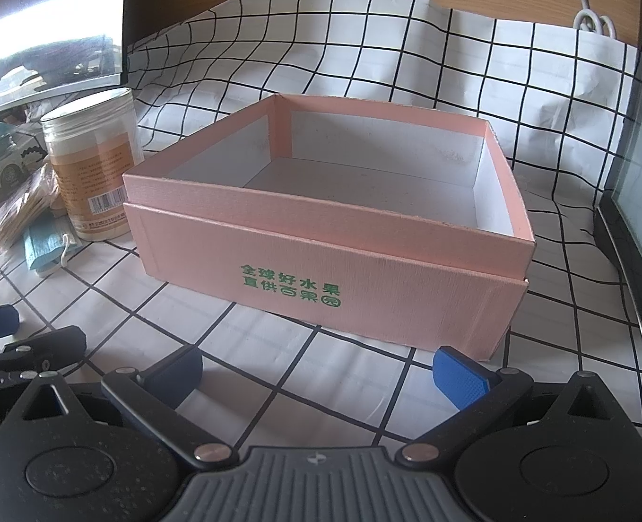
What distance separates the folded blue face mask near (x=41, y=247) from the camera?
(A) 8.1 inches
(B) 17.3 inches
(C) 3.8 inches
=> A
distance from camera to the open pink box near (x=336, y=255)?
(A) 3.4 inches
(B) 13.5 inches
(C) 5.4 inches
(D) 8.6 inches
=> C
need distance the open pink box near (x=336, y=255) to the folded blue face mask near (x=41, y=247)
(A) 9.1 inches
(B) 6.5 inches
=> A
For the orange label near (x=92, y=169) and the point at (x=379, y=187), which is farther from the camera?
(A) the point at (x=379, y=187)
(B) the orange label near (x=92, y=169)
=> A
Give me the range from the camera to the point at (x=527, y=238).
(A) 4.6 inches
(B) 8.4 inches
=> A
